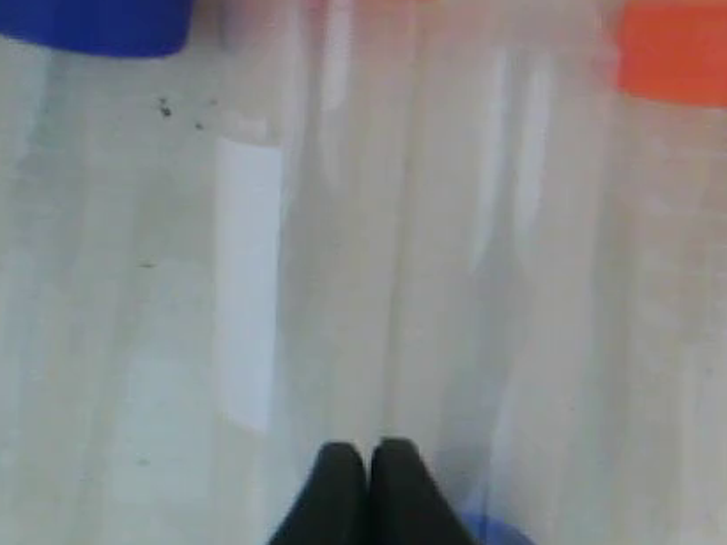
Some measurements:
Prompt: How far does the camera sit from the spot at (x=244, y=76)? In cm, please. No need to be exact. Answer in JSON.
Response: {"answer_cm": 14}

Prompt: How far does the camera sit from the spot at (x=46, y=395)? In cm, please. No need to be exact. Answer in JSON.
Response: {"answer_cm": 16}

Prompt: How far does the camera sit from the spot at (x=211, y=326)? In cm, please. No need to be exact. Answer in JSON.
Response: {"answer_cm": 16}

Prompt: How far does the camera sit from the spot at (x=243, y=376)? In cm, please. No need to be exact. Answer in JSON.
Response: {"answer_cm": 16}

